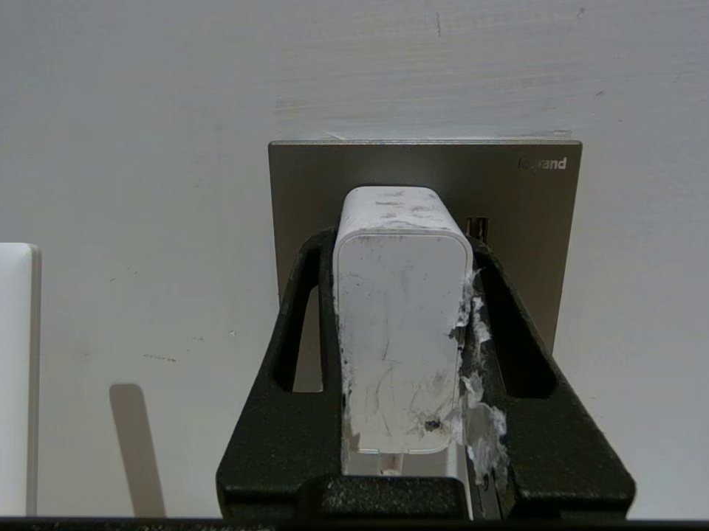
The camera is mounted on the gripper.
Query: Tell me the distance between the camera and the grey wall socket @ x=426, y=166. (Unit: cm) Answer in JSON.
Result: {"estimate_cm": 15.2}
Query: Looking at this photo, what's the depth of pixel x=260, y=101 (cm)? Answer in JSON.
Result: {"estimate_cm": 16.0}
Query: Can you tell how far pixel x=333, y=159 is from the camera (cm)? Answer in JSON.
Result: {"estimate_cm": 15.5}
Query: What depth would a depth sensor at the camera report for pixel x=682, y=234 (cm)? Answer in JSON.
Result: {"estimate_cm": 15.6}
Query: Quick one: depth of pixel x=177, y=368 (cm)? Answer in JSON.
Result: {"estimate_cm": 19.5}
